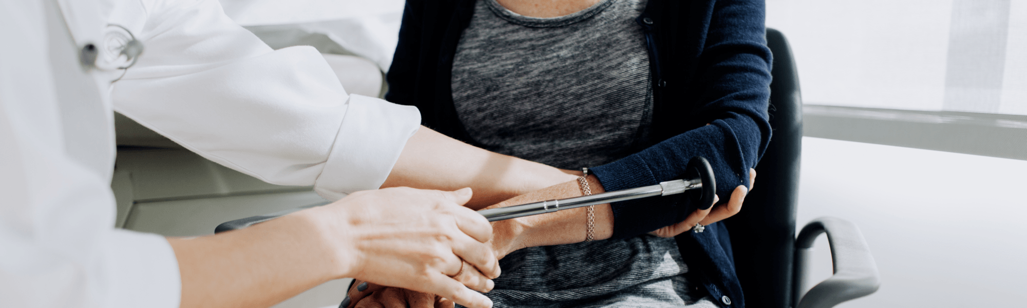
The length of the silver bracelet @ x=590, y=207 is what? roughly 2.6 inches
